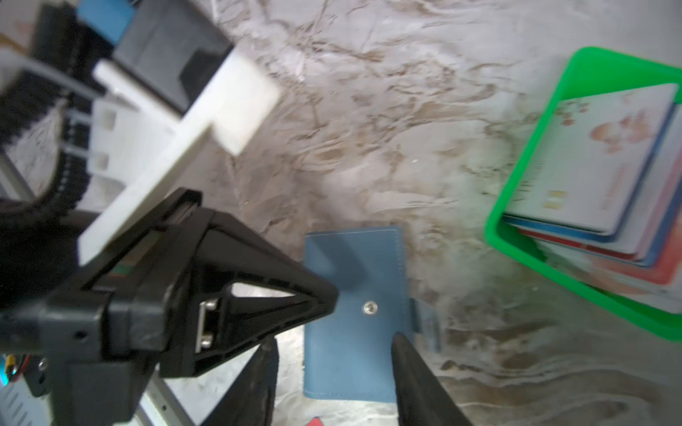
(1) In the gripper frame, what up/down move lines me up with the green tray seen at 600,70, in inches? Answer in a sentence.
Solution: The up/down offset of the green tray seen at 600,70 from the tool axis, in the end effector's frame, is 3.7in up.
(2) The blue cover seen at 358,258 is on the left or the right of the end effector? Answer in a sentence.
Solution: To reach the blue cover seen at 358,258, the hand has to go right.
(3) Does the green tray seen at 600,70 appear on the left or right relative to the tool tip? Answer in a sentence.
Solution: From the hand's current position, the green tray seen at 600,70 is to the right.
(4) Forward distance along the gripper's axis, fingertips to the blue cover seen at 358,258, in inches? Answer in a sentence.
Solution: Depth-wise, along the approach, the blue cover seen at 358,258 lies in front of the fingers by 3.0in.
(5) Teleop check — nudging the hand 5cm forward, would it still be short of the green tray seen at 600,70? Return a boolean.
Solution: true
